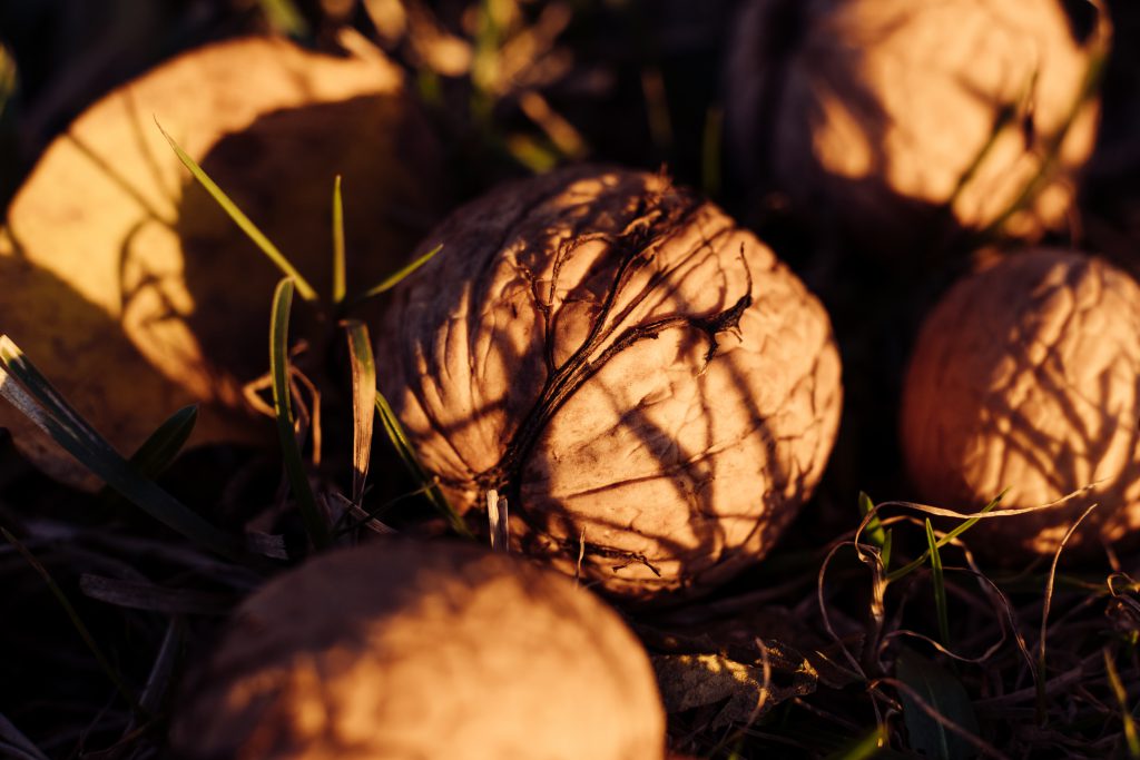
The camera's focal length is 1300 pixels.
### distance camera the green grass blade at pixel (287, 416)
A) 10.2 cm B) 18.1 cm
A

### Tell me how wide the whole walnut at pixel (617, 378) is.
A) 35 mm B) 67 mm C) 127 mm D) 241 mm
A

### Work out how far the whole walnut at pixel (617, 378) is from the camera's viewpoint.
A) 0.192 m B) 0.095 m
B

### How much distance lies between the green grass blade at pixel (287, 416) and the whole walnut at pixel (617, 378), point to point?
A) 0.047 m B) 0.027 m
B

